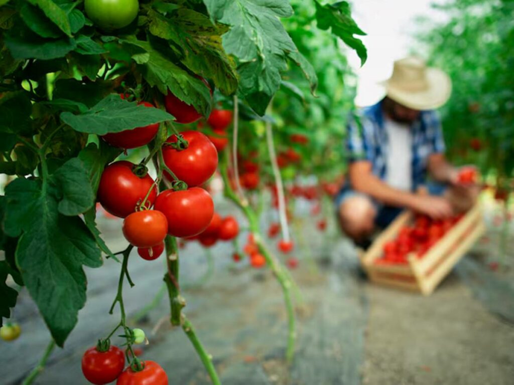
1. how far away is the farmer from the camera in this shot
2.42 m
2. How far into the scene is the straw hat, counting from the camera?
2.28 m
3. How much is the distance from the wooden crate at (431, 259) to the straw hat at (418, 84)?
0.79 m
4. What's the distance from my viewpoint to the wooden crate?
1.87 m
5. From where this photo was taken, how far away is the point at (175, 301)?
0.95 m
6. whats closer to the camera the point at (360, 235) or the point at (276, 6)
the point at (276, 6)
7. Give me the range from the camera to the point at (270, 68).
0.80 m
